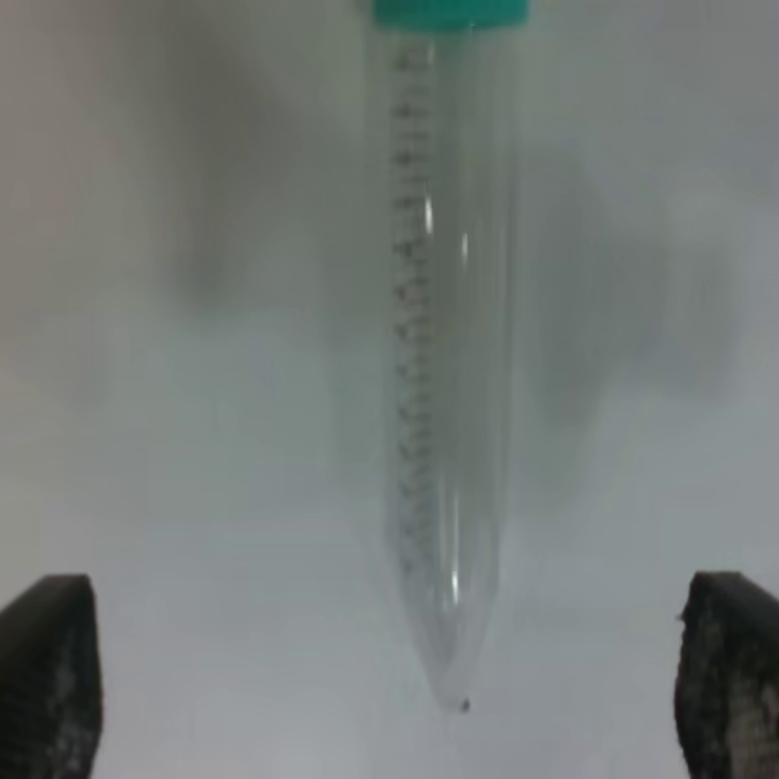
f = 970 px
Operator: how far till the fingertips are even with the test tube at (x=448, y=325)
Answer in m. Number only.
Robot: 0.049
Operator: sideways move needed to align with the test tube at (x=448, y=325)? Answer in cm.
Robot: right 1.1
